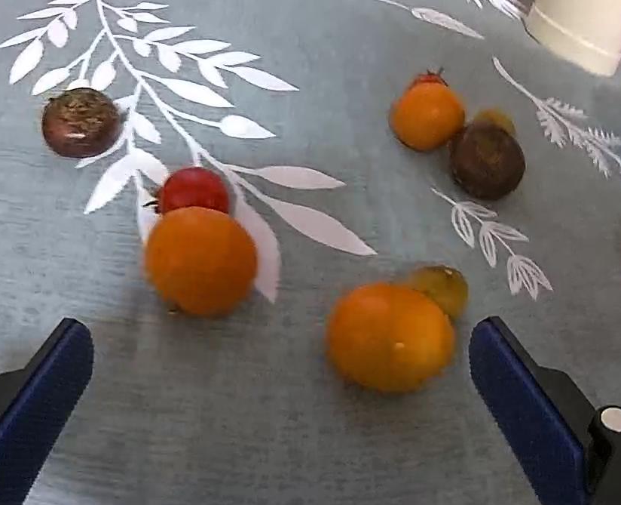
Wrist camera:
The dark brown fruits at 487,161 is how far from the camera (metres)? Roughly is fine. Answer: 0.22 metres
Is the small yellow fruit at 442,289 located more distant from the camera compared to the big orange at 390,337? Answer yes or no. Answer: yes
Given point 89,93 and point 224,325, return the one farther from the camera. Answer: point 89,93
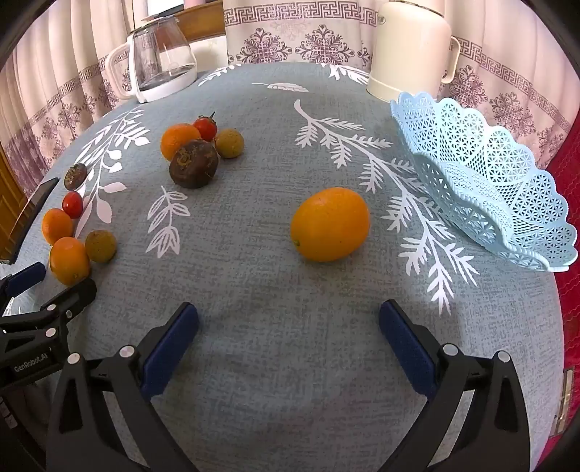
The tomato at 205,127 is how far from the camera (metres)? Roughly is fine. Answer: 0.19 metres
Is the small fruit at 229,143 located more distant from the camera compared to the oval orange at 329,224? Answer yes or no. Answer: yes
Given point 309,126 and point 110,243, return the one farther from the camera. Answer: point 309,126
